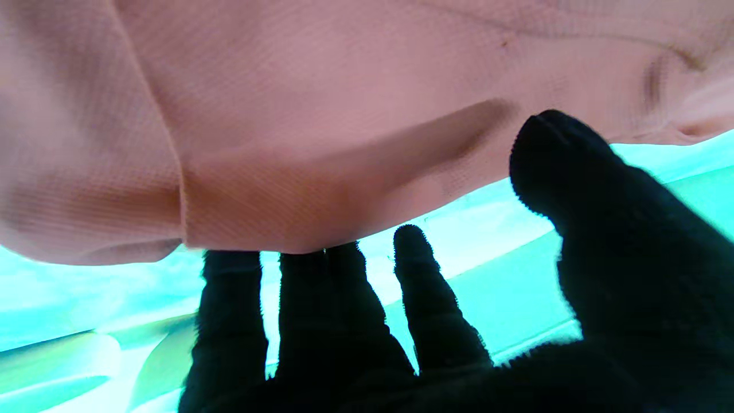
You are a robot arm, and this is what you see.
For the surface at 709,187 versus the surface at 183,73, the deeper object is the surface at 709,187.
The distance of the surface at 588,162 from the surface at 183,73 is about 92 millimeters.
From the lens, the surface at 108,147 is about 83 millimeters away.
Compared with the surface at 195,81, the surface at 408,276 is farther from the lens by 43 millimeters.
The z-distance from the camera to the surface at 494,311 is 242 millimeters.
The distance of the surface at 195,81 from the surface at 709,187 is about 360 millimeters.
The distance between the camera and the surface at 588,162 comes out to 69 millimeters.
